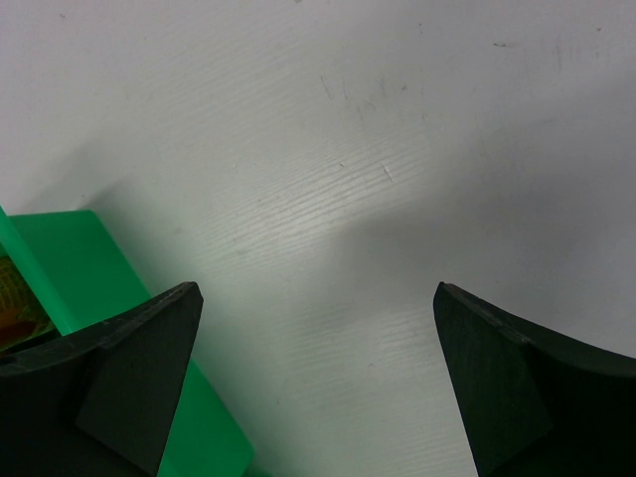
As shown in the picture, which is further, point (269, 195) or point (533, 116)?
point (269, 195)

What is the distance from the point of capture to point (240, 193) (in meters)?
0.27

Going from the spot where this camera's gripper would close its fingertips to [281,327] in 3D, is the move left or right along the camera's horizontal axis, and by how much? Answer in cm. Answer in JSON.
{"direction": "left", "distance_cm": 2.3}

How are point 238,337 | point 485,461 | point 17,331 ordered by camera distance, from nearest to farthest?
point 485,461
point 17,331
point 238,337

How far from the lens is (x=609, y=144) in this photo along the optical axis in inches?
8.15

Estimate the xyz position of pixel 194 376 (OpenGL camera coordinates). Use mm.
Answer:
(-88, -101, -284)

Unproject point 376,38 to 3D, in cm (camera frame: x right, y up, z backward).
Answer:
(3.6, 11.8, -23.0)

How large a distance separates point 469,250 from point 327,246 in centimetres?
8.7

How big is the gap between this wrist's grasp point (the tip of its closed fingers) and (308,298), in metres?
0.12

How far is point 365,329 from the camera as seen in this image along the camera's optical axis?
25.7 centimetres

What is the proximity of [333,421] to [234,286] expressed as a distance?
11.7 cm

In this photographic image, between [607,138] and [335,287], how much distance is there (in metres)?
0.17

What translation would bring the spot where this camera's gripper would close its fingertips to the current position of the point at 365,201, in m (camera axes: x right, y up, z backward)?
(0.032, 0.043, -0.096)

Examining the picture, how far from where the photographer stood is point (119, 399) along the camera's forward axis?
0.295 feet

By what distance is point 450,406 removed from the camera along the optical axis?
249mm

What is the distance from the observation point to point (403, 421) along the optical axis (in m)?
0.26

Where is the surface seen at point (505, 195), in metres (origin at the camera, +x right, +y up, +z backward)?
(0.110, 0.024, -0.224)

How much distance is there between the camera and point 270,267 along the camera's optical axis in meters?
0.27

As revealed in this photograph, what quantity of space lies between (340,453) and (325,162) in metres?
0.20

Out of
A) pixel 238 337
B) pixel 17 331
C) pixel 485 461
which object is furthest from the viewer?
pixel 238 337

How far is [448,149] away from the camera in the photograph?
22.9cm

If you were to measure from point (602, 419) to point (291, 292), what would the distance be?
215mm

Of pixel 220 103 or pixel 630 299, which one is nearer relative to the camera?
pixel 630 299

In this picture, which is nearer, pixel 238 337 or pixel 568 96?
pixel 568 96

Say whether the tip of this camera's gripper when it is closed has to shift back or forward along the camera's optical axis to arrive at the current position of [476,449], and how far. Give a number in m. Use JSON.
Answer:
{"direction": "back", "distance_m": 0.040}

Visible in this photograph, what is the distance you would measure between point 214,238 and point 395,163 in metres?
0.13

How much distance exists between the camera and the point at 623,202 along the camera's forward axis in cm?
20.9
